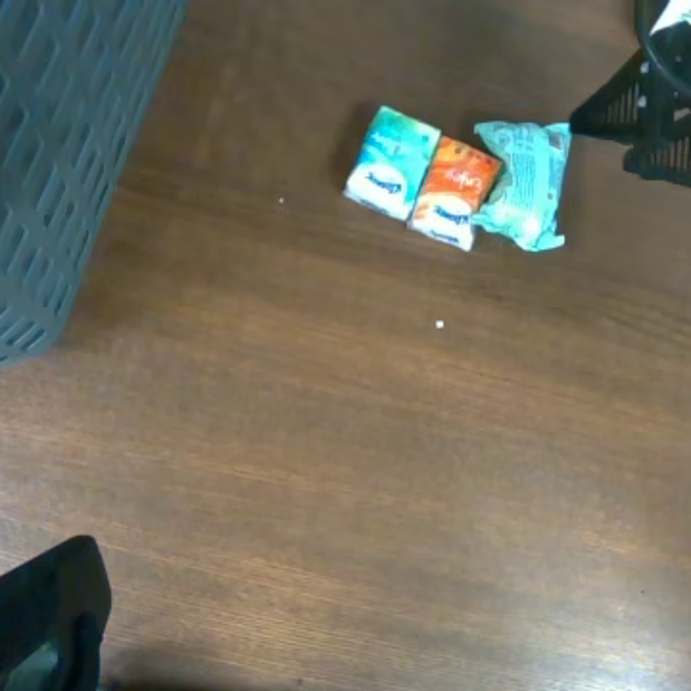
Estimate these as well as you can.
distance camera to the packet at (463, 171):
46.8 cm.
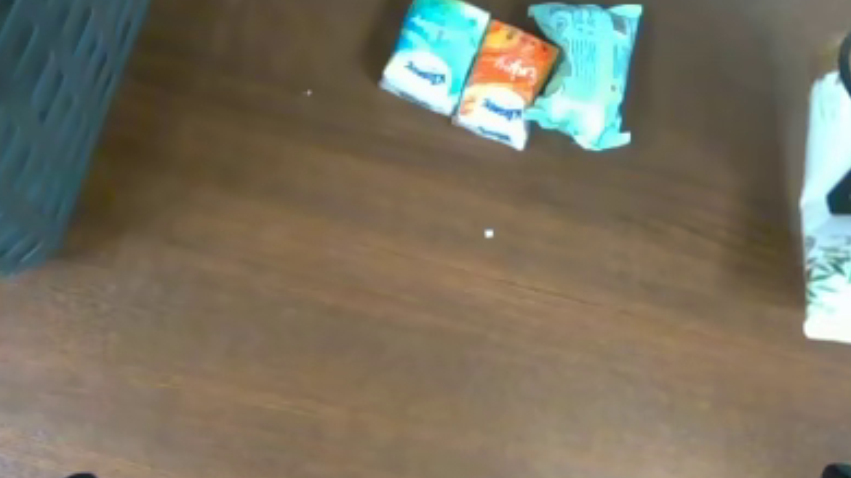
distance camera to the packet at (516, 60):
46.9 cm.
